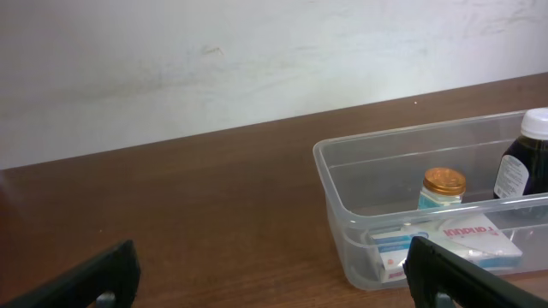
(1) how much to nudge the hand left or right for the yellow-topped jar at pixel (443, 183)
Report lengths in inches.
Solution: 7.2 inches right
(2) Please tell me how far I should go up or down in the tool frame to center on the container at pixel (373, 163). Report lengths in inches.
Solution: 3.2 inches down
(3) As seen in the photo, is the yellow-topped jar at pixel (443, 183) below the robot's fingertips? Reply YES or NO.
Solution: NO
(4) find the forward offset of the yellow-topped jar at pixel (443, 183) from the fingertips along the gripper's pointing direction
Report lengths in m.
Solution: ~0.184 metres
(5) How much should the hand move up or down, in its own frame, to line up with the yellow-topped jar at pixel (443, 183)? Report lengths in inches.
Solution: 3.4 inches down
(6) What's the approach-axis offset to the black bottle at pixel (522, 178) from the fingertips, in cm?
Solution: ~17.5 centimetres
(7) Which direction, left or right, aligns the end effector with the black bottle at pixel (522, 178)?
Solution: right
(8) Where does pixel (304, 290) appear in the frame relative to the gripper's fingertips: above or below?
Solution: below
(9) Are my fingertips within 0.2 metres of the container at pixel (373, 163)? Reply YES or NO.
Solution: NO
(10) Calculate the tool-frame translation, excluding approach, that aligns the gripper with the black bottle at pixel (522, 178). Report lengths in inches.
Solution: 10.1 inches right, then 3.0 inches down
